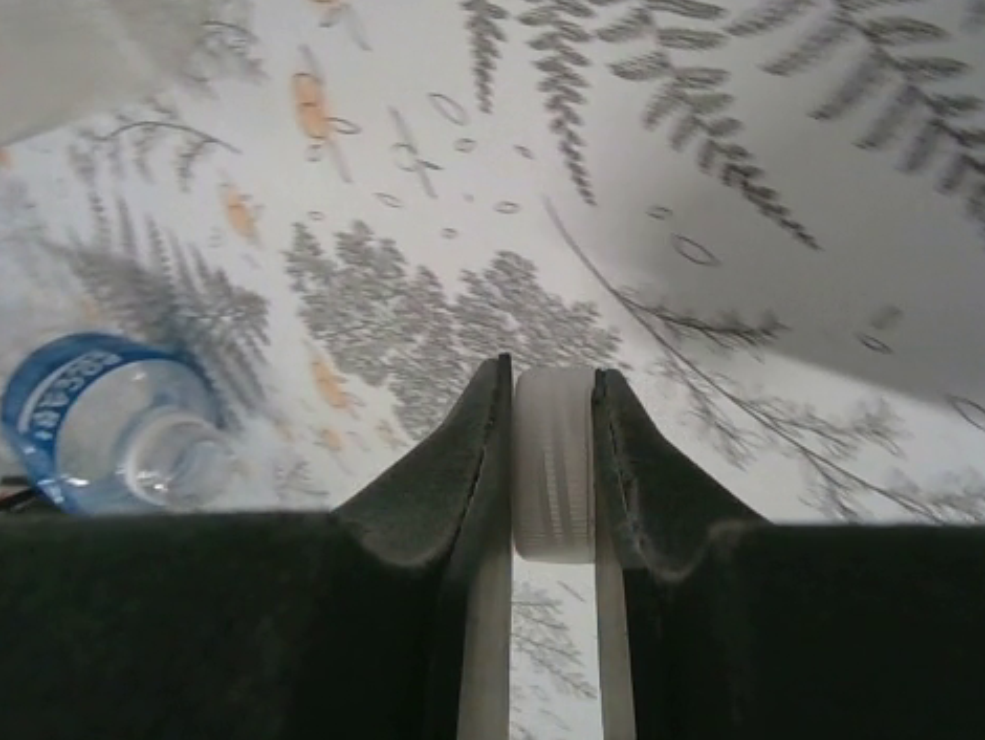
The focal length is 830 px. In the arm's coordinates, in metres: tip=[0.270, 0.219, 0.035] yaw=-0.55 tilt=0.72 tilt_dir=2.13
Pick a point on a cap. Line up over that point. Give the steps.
Cap: at (556, 489)
Spot straight below the gripper: (629, 324)
Error right in the picture ~ 0.016 m (measured parallel to the ground, though from here the point appears left of the landing spot)
Error up in the picture ~ -0.001 m
Picture right, in the arm's axes = (cos(yaw), sin(yaw)) = (cos(-0.55), sin(-0.55)) = (0.853, -0.523)
Picture up, in the arm's axes = (-sin(yaw), cos(yaw)) = (0.523, 0.853)
Move = error right * picture right + error up * picture up = 0.016 * (0.853, -0.523) + (-0.001) * (0.523, 0.853) = (0.013, -0.009) m
Target = tip + move = (0.270, 0.219) + (0.013, -0.009) = (0.283, 0.210) m
Length of the move = sqrt(0.013**2 + (-0.009)**2) = 0.016 m
Lined up already (within 0.02 m)? 0.016 < 0.02, so yes
